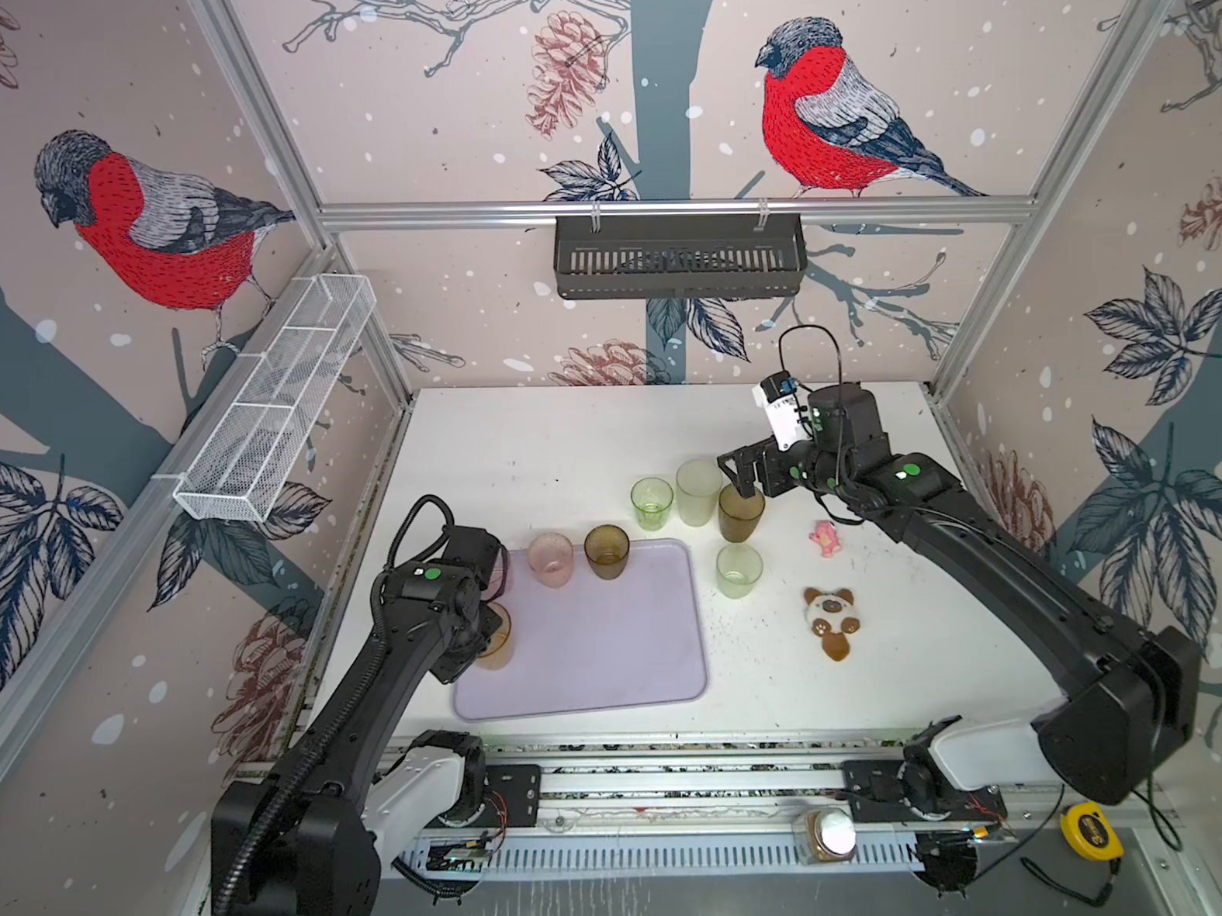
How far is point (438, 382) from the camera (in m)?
1.25
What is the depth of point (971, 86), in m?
0.83
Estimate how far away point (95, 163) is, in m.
0.60
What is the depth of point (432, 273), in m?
1.05
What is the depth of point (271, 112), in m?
0.81
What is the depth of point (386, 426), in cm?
123.1
